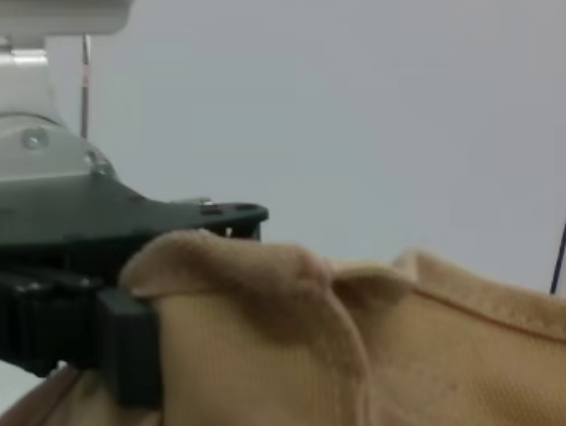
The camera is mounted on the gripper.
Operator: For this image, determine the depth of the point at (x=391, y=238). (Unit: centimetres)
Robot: 86cm.
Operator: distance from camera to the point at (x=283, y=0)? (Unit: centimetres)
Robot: 77cm.
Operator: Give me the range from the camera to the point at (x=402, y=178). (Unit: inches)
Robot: 33in.
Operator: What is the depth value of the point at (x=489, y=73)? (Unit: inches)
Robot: 33in.
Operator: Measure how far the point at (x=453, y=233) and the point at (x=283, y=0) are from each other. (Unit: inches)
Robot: 10in.
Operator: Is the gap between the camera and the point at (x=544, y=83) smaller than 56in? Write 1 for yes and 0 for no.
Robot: 1
